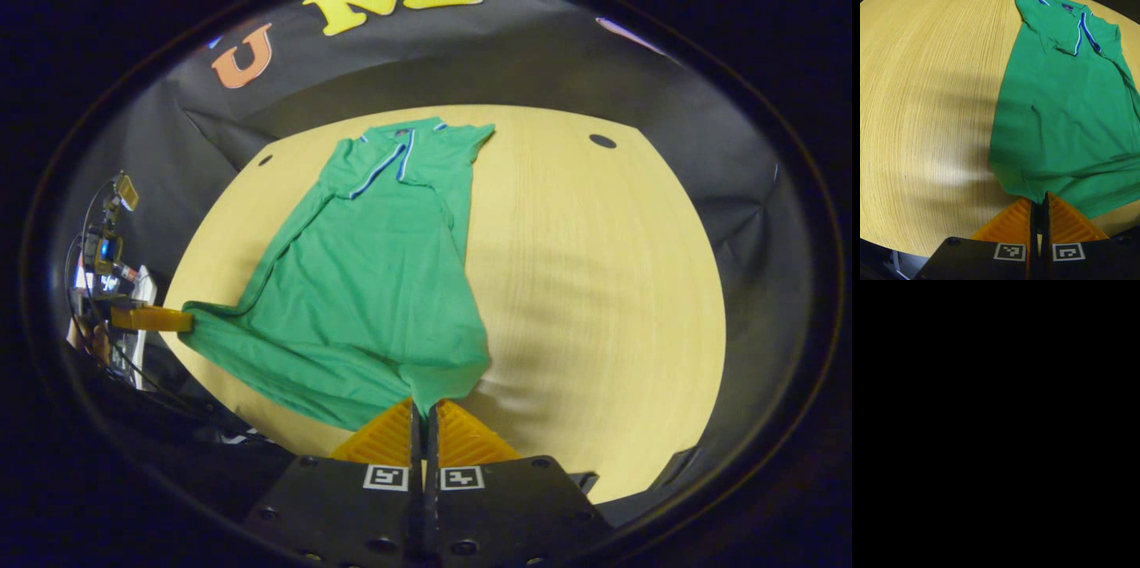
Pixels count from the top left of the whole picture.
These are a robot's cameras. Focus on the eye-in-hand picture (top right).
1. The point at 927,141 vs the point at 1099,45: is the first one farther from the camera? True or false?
False.
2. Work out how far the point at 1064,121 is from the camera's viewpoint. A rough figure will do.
23 centimeters.
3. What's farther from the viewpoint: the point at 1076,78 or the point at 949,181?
The point at 1076,78.
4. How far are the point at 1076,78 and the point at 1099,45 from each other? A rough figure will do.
14 centimeters.
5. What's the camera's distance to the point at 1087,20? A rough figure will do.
28 centimeters.
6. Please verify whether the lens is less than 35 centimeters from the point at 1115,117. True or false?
True.
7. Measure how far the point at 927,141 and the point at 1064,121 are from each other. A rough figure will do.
18 centimeters.
